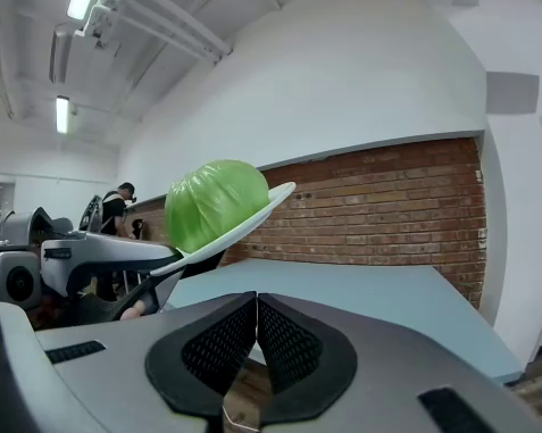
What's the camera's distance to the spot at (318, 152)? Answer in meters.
0.883 meters
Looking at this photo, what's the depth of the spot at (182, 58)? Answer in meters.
1.380 meters
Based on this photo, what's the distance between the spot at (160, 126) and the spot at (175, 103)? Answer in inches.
15.3 inches
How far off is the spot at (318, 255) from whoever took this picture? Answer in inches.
40.3 inches
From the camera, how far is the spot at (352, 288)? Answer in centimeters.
64.2 centimeters
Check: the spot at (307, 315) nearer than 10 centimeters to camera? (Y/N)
Y
